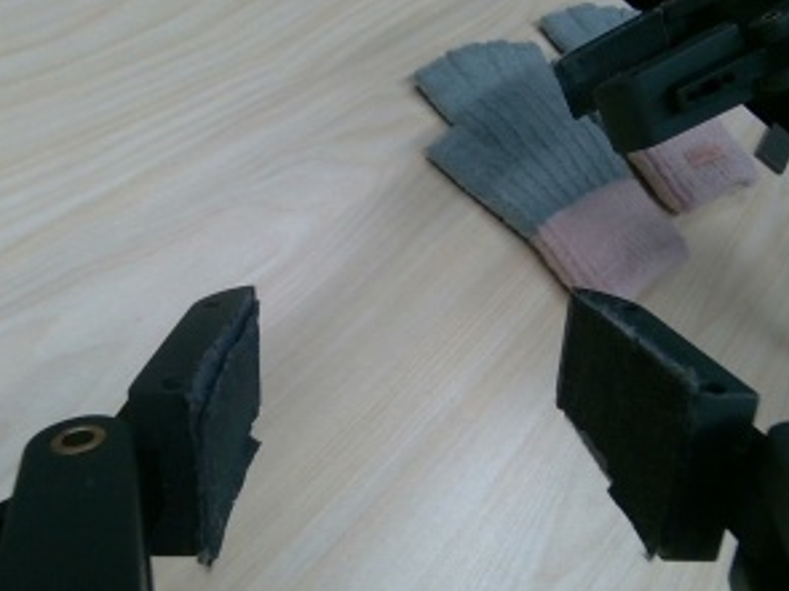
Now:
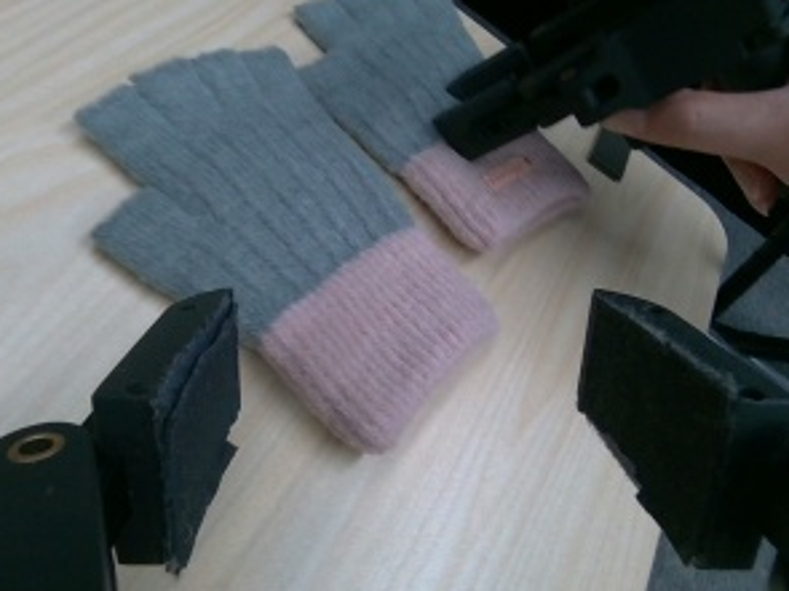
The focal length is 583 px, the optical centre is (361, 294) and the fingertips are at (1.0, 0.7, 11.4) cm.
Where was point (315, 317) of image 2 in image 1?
[573, 221]
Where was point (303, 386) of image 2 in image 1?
[564, 264]
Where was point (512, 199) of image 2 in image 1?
[706, 175]
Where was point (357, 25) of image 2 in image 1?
[585, 33]
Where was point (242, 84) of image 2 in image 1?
[513, 65]
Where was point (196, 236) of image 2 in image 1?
[492, 160]
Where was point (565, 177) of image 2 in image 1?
[743, 165]
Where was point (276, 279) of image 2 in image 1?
[545, 195]
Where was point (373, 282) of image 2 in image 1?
[607, 207]
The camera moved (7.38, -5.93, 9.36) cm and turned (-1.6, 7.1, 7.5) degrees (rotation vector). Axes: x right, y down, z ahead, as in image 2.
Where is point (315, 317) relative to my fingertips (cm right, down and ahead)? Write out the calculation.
Same point in image 1: (573, 221)
Lens distortion: small
Corrected for the turn = (573, 221) rotated by (1.6, -7.1, -7.5) degrees = (483, 186)
Parallax in x = 483 - 315 = 168 px
Pixels from centre = 483 - 361 = 122 px
Depth = (focal length * move right - pixels from centre * move ahead) / parallax = (583 * 7.38 - 122 * 9.36) / 168 = (4302.54 - 1141.92) / 168 = 3160.62 / 168 = 18.8 cm
Right of the camera = (x - centre x) * depth / focal length = (315 - 361) * 18.8 / 583 = -1.5 cm
Down from the camera = (y - centre y) * depth / focal length = (317 - 294) * 18.8 / 583 = 0.7 cm
Offset = (right, down, depth) - fingertips = (-1.5, 0.7, 18.8) - (1.0, 0.7, 11.4) = (-2.5, 0.0, 7.4) cm
Between the fingers? no
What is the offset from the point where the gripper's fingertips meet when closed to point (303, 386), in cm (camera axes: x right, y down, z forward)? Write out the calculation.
Same point in image 1: (564, 264)
Lens distortion: small
Corrected for the turn = (564, 264) rotated by (1.6, -7.1, -7.5) degrees = (480, 228)
Parallax in x = 480 - 303 = 177 px
Pixels from centre = 480 - 361 = 119 px
Depth = (focal length * move right - pixels from centre * move ahead) / parallax = (583 * 7.38 - 119 * 9.36) / 177 = (4302.54 - 1113.84) / 177 = 3188.7 / 177 = 18.0 cm
Right of the camera = (x - centre x) * depth / focal length = (303 - 361) * 18.0 / 583 = -1.8 cm
Down from the camera = (y - centre y) * depth / focal length = (386 - 294) * 18.0 / 583 = 2.8 cm
Offset = (right, down, depth) - fingertips = (-1.8, 2.8, 18.0) - (1.0, 0.7, 11.4) = (-2.8, 2.1, 6.6) cm
Between the fingers? no
